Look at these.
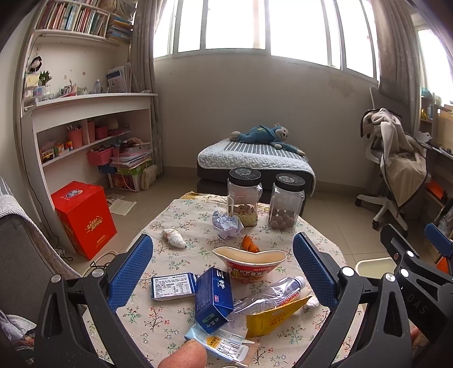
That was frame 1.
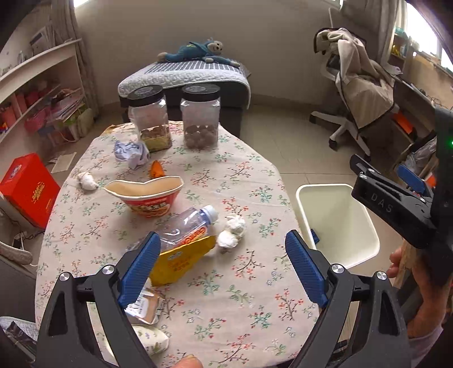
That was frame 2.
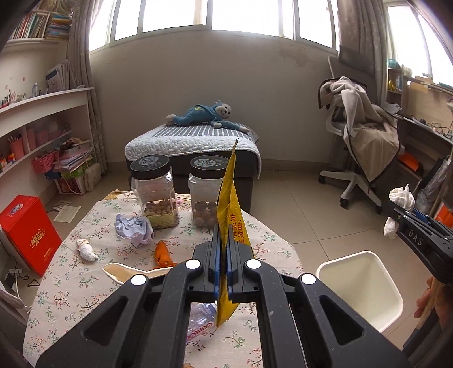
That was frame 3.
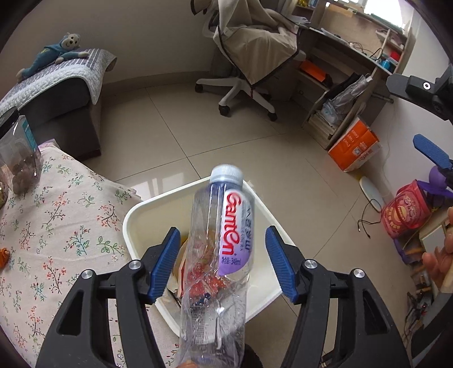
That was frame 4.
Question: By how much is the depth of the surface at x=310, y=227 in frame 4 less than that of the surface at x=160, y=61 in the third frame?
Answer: 279 millimetres

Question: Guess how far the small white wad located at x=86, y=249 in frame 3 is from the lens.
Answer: 292 millimetres

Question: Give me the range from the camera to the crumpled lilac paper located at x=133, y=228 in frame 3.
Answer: 329 millimetres

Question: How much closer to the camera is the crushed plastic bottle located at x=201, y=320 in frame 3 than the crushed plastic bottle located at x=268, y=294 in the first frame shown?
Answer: 83 millimetres

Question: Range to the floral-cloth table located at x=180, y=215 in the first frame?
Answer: 578 millimetres

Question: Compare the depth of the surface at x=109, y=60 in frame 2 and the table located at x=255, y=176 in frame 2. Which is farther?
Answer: the surface at x=109, y=60 in frame 2

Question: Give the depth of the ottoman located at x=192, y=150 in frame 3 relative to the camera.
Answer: 633 millimetres

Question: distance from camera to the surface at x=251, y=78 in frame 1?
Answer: 1106 millimetres

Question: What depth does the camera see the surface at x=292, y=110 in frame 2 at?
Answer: 1262 millimetres

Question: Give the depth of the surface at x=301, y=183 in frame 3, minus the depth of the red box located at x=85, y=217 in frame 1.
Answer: 592 millimetres

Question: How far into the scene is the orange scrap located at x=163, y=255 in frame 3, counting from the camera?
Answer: 311 millimetres

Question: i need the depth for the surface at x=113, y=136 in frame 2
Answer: 475 millimetres

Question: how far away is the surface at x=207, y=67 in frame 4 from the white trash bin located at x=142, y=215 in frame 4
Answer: 1304 millimetres

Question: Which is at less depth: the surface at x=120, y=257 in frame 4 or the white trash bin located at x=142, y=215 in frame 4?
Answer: the surface at x=120, y=257 in frame 4

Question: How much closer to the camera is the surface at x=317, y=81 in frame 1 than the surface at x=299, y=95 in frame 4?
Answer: 333 millimetres

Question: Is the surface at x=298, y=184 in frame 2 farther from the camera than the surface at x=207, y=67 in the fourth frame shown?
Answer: no

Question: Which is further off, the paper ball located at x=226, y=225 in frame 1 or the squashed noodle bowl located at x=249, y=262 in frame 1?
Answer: the paper ball

